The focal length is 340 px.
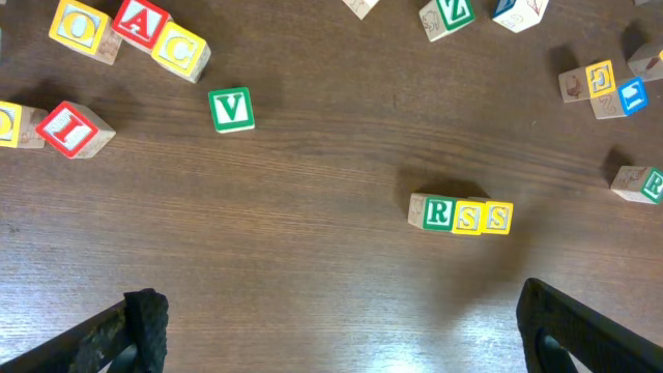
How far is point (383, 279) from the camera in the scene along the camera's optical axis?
0.331 metres

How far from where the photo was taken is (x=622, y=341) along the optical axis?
6.1 cm

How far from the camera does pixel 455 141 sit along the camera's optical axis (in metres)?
0.332

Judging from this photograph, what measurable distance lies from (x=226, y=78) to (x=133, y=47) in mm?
75

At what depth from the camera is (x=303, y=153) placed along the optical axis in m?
0.303

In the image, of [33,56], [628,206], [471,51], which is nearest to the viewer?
[33,56]

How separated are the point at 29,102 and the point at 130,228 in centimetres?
12.1

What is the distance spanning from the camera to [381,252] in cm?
32.8

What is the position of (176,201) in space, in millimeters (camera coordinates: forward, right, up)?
(285, -132, -12)

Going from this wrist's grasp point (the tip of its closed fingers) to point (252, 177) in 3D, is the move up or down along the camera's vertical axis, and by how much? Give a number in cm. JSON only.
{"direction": "up", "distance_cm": 4.2}

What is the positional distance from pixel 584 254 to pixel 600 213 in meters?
0.049

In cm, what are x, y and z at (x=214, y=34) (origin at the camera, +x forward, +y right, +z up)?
(27.8, -9.8, 12.7)

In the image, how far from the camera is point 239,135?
0.952ft

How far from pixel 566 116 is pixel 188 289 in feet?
1.362

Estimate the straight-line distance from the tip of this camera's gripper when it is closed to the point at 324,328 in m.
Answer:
0.250

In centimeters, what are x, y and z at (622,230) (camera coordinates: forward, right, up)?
(38.6, 33.6, -5.0)

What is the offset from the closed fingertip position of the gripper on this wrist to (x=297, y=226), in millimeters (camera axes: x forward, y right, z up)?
(213, -30, -2)

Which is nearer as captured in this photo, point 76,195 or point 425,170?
point 76,195

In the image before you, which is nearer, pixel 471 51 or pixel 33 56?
pixel 33 56

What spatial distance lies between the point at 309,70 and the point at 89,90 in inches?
6.96

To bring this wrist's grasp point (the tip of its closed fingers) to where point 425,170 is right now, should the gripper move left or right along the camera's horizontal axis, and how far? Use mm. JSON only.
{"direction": "right", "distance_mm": 92}

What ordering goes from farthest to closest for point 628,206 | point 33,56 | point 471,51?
1. point 628,206
2. point 471,51
3. point 33,56

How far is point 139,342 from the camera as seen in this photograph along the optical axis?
80 millimetres

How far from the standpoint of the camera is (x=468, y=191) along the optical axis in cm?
34.0

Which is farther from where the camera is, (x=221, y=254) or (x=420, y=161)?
(x=420, y=161)

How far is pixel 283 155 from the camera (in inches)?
11.79

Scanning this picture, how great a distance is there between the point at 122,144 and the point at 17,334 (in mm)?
175
